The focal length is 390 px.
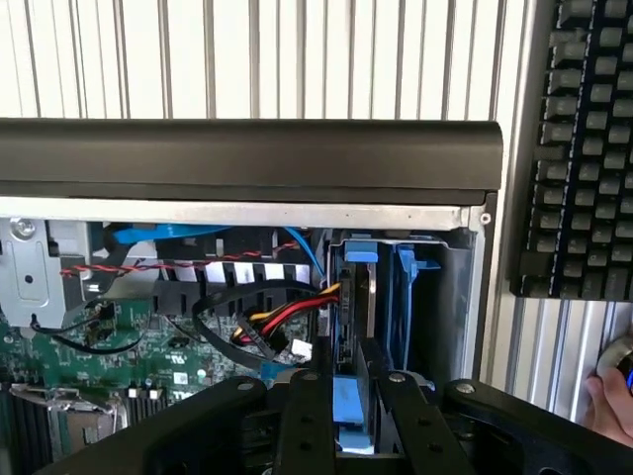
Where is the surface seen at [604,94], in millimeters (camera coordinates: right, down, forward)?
(213, -109, 284)

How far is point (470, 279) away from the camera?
0.606 feet

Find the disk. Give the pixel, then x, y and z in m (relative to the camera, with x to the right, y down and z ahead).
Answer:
(358, 261), at (0.022, 0.010, 0.201)

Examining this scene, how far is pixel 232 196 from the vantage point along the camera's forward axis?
0.180 m

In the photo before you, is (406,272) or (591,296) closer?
(406,272)

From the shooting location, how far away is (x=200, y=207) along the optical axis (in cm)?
18.3

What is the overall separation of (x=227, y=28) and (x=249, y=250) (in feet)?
0.691

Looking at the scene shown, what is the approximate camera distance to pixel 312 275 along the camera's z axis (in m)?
0.259

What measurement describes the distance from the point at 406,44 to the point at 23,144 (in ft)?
0.938

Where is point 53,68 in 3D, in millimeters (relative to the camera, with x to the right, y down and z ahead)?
(-237, -156, 348)

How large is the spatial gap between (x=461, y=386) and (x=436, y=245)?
0.131 m

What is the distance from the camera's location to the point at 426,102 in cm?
33.3

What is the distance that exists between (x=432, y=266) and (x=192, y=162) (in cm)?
14.3

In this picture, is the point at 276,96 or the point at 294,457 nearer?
the point at 294,457

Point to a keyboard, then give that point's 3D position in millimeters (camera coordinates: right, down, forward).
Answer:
(584, 148), at (204, -71, 293)

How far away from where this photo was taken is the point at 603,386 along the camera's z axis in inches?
13.71

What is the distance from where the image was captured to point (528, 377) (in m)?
0.370

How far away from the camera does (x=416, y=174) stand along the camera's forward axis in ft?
0.564

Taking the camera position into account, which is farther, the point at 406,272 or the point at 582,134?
the point at 582,134
